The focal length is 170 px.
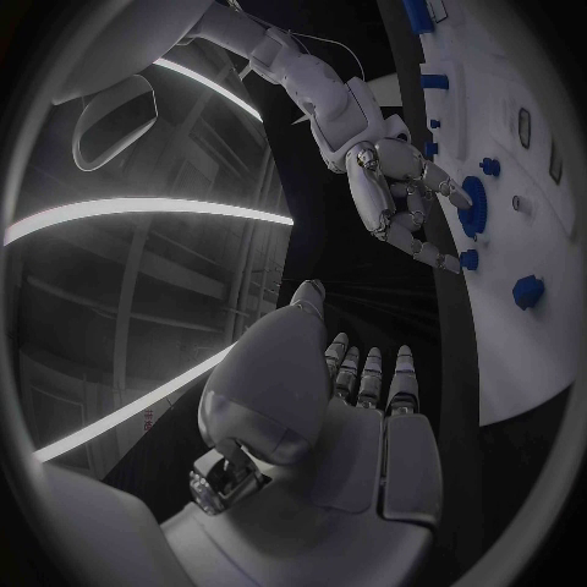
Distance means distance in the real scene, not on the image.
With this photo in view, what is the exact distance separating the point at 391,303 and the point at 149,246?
2.421 m

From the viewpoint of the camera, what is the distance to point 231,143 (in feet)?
7.148

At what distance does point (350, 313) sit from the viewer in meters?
0.988

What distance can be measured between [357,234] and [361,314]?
0.572 m

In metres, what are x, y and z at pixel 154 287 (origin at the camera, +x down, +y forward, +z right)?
(-0.056, 1.628, -1.732)

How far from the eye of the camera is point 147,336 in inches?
62.08

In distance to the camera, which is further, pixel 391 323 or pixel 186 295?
pixel 186 295

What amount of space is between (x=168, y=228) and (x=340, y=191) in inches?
78.90

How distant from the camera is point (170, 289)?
1795 mm

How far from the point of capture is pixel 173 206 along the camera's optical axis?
3.679 ft

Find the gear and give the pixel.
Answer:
[476, 208]

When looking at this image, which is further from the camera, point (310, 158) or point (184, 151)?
point (184, 151)

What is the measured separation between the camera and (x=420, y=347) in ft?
2.150

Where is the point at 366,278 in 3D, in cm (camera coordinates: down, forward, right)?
(-8.5, 108.8, 48.0)

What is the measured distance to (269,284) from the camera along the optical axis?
3114mm

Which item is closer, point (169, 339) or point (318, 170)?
point (318, 170)

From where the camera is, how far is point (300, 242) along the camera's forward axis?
1581mm

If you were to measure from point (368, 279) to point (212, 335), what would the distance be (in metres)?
2.106
